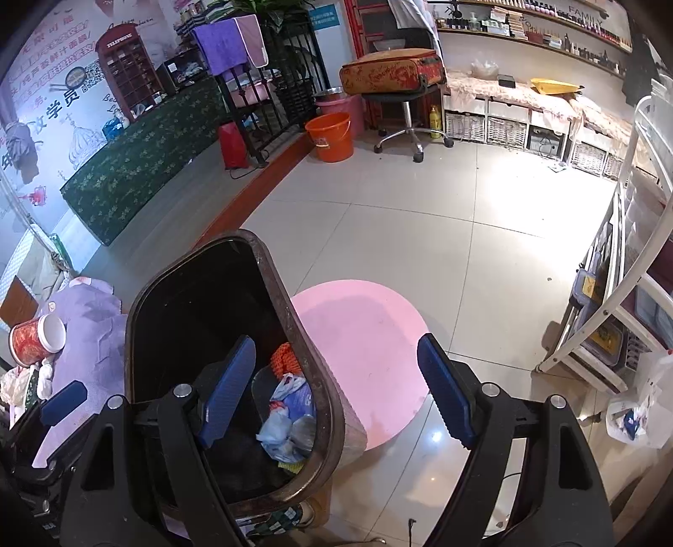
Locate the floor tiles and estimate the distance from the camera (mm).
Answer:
(420,235), 1020 mm

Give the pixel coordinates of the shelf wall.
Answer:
[584, 9]

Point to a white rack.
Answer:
(622,252)

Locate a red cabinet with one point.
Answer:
(125, 67)

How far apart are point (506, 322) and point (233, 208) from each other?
54.49 inches

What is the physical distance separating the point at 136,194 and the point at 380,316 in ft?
7.928

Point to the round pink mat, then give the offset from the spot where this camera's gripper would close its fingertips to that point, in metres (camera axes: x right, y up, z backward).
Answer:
[370, 336], offset (0.064, -0.092, -0.377)

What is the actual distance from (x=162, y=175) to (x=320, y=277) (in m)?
2.072

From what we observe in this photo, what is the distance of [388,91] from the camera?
109.3 cm

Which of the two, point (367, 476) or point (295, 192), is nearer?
point (367, 476)

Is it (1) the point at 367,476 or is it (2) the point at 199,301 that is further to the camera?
(1) the point at 367,476

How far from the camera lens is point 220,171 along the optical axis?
1.659 meters

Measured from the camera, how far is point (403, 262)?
960 mm

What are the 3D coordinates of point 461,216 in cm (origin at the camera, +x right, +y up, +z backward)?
(54.0, 24.3, -102.8)

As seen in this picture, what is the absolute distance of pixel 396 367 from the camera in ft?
1.488

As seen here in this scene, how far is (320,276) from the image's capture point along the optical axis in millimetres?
1020

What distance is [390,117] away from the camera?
63.83 inches

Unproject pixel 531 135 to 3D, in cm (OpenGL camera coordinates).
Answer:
(121.4, 85.8, -111.3)

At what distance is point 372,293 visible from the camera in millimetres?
566

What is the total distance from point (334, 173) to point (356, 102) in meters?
0.626

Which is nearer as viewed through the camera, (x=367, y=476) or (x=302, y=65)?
(x=367, y=476)

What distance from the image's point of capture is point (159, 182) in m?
1.922

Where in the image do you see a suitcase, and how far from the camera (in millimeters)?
[390,73], 999 millimeters
